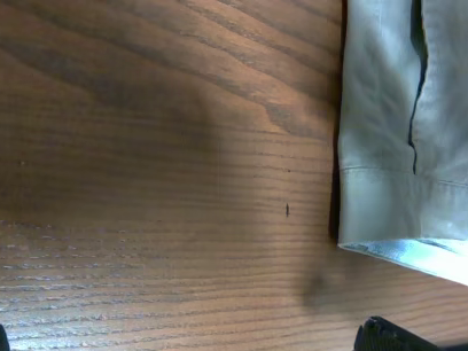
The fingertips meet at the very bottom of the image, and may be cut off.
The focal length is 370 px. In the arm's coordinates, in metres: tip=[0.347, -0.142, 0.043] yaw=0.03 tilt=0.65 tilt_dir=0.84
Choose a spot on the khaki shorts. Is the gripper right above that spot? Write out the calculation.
Khaki shorts: at (444, 137)
Going straight down, the gripper lands at: (116, 294)
Error right in the image ~ 0.196 m
Error up in the image ~ 0.078 m
Image right, in the arm's axes = (cos(yaw), sin(yaw)) = (cos(0.03), sin(0.03)) = (1.000, 0.030)
Image up, in the arm's axes = (-sin(yaw), cos(yaw)) = (-0.030, 1.000)
Move = error right * image right + error up * image up = 0.196 * (1.000, 0.030) + 0.078 * (-0.030, 1.000) = (0.194, 0.084) m
Target = tip + move = (0.347, -0.142) + (0.194, 0.084) = (0.541, -0.058) m
Distance to move = sqrt(0.194**2 + 0.084**2) = 0.211 m
Lined up (within 0.02 m)? 0.211 >= 0.02, so no
